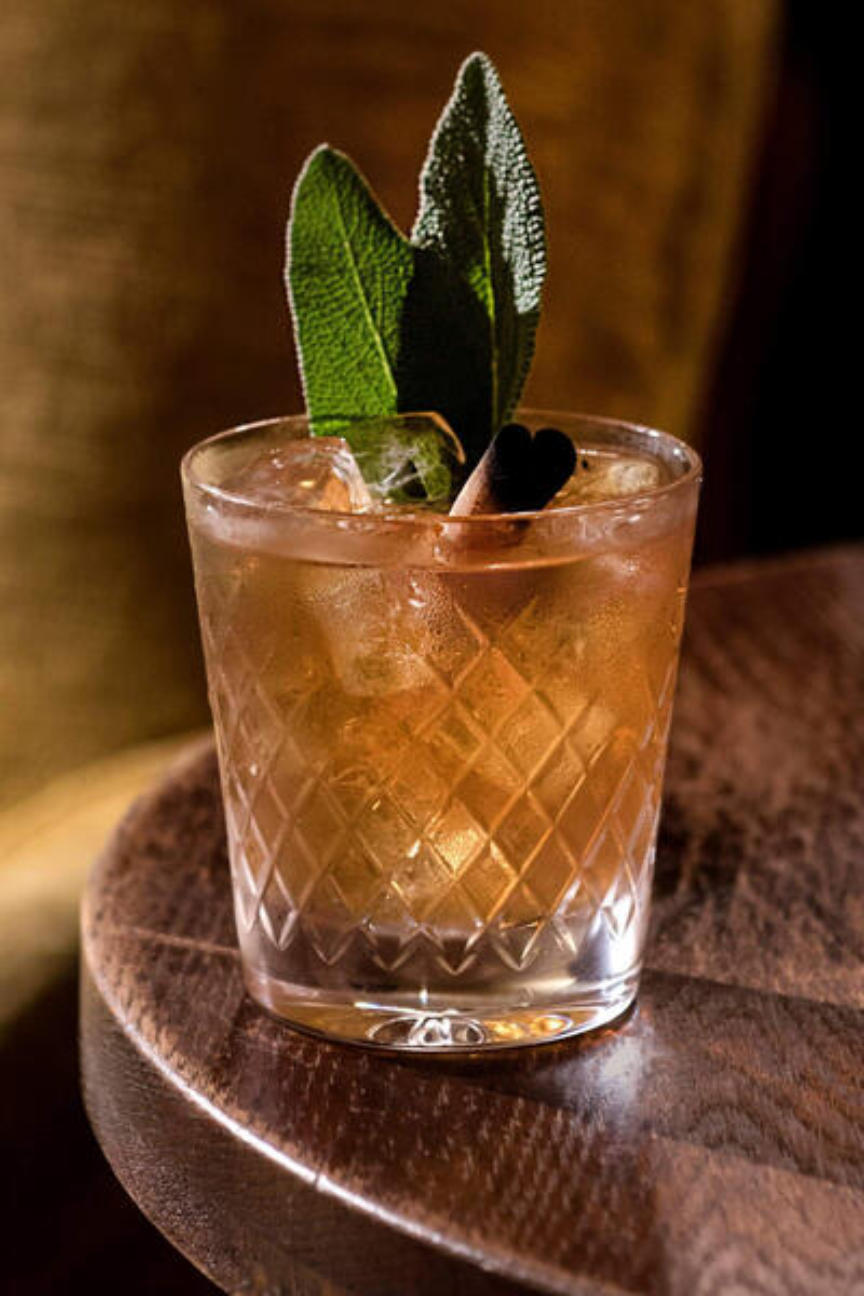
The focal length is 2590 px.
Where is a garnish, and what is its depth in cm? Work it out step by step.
Location: (420, 288)
Edge pixels: (381, 478), (471, 55)
Size in the image = sqrt((471 - 381)**2 + (478 - 55)**2) = 432 px
Physical size ~ 7.7 cm
Depth = focal length * physical size / size in the image = 2590 * 7.7 / 432 = 46.2 cm
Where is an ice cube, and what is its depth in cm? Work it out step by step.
Location: (305, 476)
Edge pixels: (227, 478), (366, 484)
Size in the image = sqrt((366 - 227)**2 + (484 - 478)**2) = 139 px
Physical size ~ 2.4 cm
Depth = focal length * physical size / size in the image = 2590 * 2.4 / 139 = 44.7 cm
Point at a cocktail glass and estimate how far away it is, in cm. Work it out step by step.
Location: (439, 741)
Edge pixels: (452, 1048), (525, 413)
Size in the image = sqrt((525 - 452)**2 + (1048 - 413)**2) = 639 px
Physical size ~ 11.0 cm
Depth = focal length * physical size / size in the image = 2590 * 11.0 / 639 = 44.6 cm
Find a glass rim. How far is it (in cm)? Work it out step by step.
Location: (430, 515)
Edge pixels: (189, 484), (698, 471)
Size in the image = sqrt((698 - 189)**2 + (484 - 471)**2) = 509 px
Physical size ~ 8.5 cm
Depth = focal length * physical size / size in the image = 2590 * 8.5 / 509 = 43.3 cm
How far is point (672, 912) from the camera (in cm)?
51.1
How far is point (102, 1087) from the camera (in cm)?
46.7
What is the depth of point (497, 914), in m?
0.447
